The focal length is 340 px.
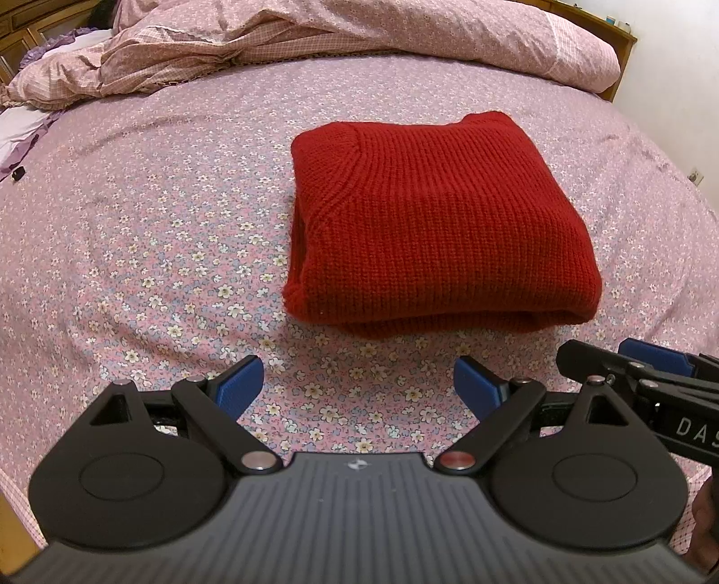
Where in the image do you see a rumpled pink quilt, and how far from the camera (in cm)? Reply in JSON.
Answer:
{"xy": [359, 41], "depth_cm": 58.5}

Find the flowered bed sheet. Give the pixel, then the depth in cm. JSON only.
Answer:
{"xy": [157, 251], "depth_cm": 25.3}

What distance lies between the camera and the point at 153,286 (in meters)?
0.233

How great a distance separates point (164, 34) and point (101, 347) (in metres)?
0.675

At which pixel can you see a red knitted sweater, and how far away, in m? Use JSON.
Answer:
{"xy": [431, 216], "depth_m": 0.181}

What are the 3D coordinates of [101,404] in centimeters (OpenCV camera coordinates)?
(-7.2, 3.4, 6.9)

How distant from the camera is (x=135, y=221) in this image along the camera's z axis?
276 millimetres

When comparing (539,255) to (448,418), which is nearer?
(539,255)

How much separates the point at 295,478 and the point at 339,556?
2.0 centimetres

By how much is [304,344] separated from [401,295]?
85 mm

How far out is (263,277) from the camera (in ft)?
0.812

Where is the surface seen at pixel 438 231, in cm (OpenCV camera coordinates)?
(4.3, -2.8, 17.8)

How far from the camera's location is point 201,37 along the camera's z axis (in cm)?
50.2

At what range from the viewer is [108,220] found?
10.89 inches

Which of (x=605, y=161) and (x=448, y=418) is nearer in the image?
(x=448, y=418)

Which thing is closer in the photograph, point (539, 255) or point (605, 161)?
point (539, 255)

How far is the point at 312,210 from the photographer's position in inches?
7.29

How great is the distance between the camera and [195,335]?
0.218 meters

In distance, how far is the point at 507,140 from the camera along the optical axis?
236mm
